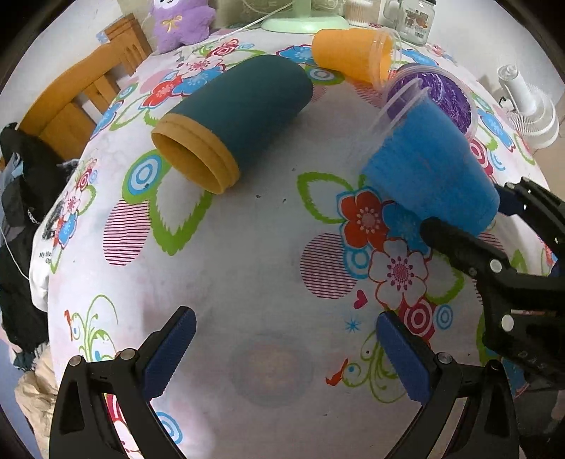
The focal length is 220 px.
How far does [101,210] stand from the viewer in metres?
0.15

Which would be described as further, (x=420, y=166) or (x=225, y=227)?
(x=225, y=227)

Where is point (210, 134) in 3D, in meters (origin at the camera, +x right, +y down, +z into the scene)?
(-0.036, -0.055, 0.093)

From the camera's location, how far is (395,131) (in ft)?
0.26

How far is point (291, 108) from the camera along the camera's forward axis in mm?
126

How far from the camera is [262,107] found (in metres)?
0.11

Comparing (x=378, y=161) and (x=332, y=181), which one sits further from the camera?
(x=332, y=181)

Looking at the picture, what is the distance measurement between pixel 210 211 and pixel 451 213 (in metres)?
0.14

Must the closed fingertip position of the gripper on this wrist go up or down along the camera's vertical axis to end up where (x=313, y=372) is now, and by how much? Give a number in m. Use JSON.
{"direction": "down", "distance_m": 0.035}

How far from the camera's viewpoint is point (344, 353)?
0.11 meters

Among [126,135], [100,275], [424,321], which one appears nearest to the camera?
[424,321]

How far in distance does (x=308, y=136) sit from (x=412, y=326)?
151mm

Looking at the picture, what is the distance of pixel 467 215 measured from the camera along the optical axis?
8.0cm

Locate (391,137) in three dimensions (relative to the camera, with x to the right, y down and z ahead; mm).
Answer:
(49, -49, 81)

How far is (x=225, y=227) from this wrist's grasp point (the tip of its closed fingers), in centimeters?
6.0

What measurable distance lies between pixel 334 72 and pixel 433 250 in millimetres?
210

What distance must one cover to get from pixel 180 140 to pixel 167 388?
0.486 feet

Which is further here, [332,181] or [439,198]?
[332,181]

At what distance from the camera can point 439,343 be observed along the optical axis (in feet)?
0.33

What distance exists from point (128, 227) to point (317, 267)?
146 mm

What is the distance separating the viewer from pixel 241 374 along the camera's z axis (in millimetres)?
106

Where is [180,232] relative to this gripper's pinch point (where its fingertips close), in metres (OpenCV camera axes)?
(-0.070, -0.044, 0.003)

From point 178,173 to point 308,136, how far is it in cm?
10.6

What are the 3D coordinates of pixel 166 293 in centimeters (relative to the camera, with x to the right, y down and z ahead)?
(-7.6, 3.1, 12.2)

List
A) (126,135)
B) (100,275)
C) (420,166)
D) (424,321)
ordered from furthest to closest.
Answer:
(126,135), (100,275), (424,321), (420,166)

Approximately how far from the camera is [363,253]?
0.402ft

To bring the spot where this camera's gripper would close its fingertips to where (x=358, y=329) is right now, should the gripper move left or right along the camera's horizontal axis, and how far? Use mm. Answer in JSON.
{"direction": "right", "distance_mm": 42}
